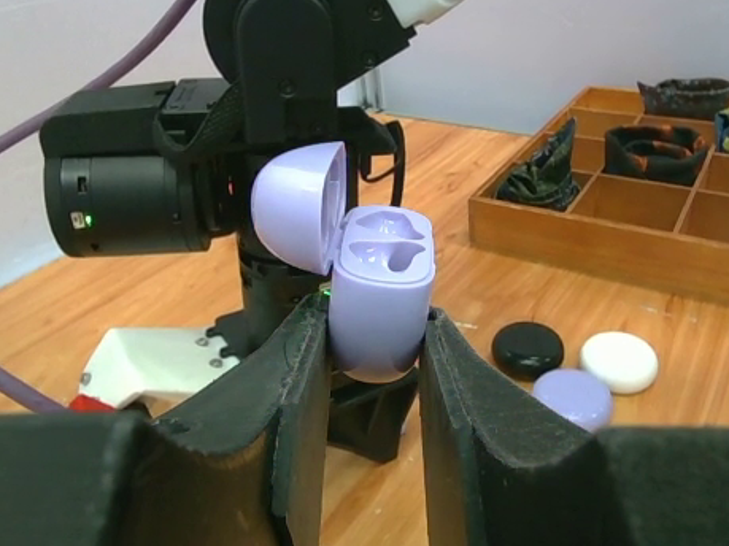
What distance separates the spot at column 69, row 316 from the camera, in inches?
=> That's 21.7 inches.
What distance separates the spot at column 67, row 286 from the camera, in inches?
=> That's 23.4 inches.
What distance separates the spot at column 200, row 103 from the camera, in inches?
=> That's 9.6 inches.
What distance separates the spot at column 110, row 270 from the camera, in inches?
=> That's 24.1 inches.
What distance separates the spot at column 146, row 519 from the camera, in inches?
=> That's 1.2 inches.
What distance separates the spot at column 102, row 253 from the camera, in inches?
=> That's 10.3 inches.
